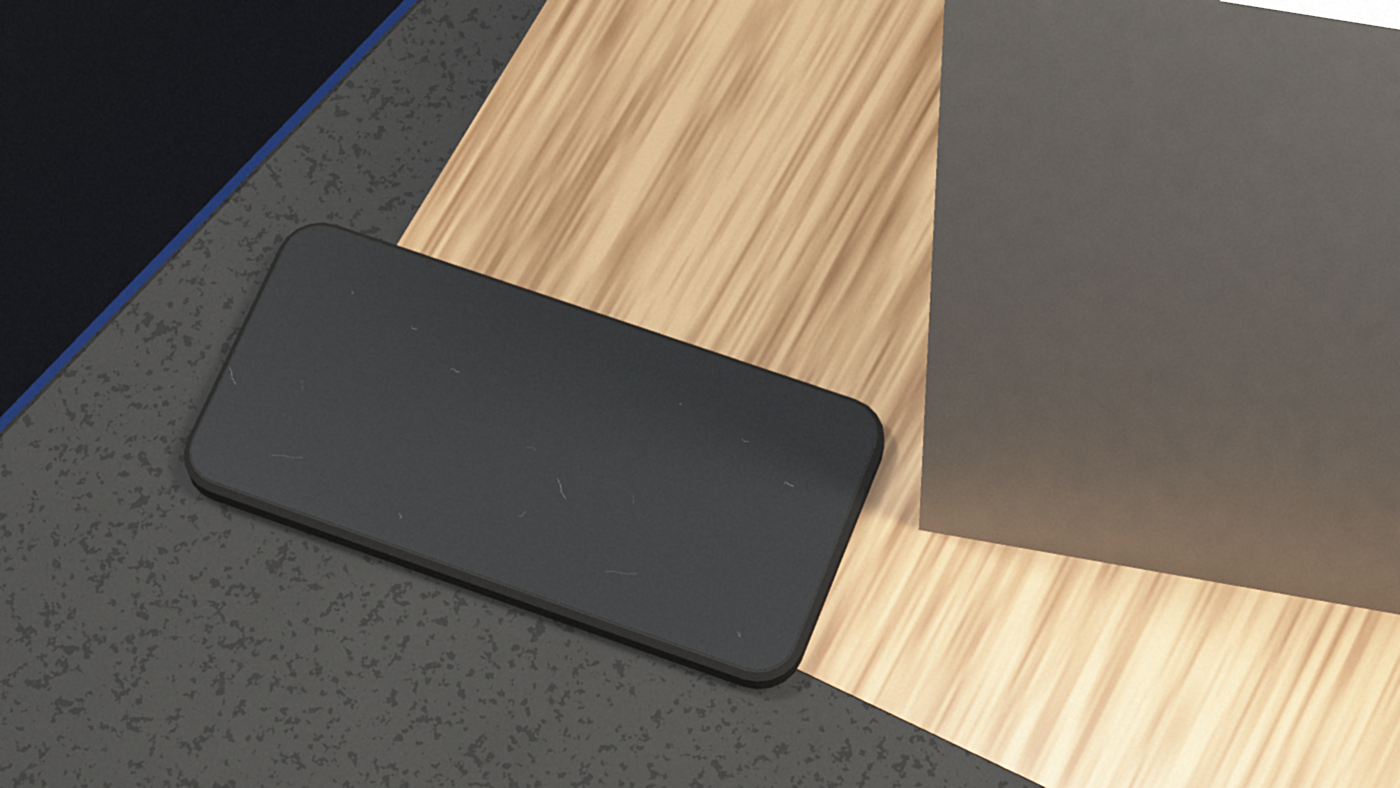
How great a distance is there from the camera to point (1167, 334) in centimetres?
71.7

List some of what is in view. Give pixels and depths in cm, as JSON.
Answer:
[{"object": "phone", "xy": [538, 453], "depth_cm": 83.3}]

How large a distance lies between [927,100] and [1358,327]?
200mm

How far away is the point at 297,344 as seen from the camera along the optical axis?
846 millimetres

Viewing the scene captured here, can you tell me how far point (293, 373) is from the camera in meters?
0.843

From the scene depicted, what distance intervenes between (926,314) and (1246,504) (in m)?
0.104

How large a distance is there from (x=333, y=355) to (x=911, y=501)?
13.5cm

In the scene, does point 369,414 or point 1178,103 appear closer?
point 1178,103

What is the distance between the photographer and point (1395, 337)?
698mm

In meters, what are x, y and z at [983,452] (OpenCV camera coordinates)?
(0.060, 0.012, 0.785)

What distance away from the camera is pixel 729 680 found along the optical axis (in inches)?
32.09

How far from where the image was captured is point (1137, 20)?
614mm

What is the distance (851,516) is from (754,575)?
0.026 metres

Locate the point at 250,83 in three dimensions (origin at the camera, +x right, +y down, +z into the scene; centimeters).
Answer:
(-20.3, -14.0, 168.7)

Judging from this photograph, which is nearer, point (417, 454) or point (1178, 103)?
point (1178, 103)

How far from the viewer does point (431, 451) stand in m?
0.834

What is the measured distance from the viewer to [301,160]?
2.875 feet

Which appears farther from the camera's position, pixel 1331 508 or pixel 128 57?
pixel 128 57
